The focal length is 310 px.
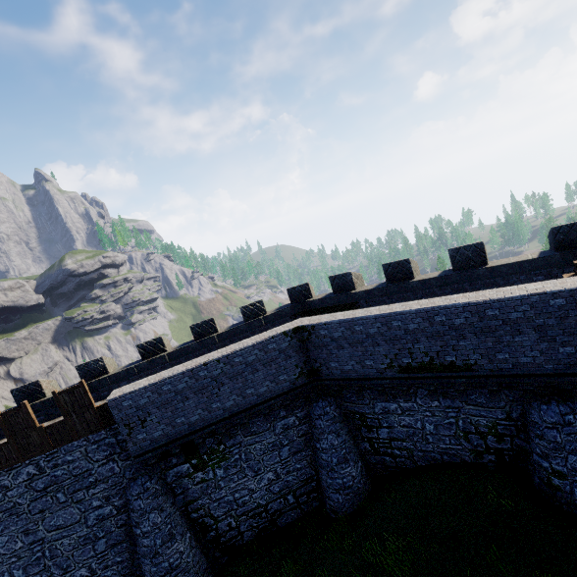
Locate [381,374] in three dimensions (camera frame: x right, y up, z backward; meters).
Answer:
(3.66, -3.40, -12.35)

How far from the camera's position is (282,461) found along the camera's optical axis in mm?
14621

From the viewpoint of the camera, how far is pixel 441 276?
1391 centimetres

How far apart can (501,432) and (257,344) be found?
9631mm

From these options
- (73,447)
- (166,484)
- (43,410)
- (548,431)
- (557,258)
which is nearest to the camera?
(548,431)

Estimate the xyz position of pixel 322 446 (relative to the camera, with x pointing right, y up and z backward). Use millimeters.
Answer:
(1511, -7075, -13972)

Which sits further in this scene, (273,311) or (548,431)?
(273,311)

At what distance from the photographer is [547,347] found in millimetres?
9300

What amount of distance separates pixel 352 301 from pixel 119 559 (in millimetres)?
15431

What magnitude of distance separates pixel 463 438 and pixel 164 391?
467 inches

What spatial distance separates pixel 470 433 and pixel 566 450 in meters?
2.89

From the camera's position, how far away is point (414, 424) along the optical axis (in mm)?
12829

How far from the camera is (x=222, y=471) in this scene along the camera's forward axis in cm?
1405

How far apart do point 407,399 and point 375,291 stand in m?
5.36

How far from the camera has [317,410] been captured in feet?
46.3

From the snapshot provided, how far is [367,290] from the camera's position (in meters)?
15.9

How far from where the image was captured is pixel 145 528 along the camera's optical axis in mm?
12609

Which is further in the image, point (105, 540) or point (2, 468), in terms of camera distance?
point (105, 540)

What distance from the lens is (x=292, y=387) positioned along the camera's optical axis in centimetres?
1385

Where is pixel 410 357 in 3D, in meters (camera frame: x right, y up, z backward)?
(4.51, -2.56, -11.53)

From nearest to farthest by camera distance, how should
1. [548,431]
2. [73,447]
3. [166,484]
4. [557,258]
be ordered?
[548,431], [557,258], [73,447], [166,484]

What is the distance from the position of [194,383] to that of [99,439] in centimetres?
441
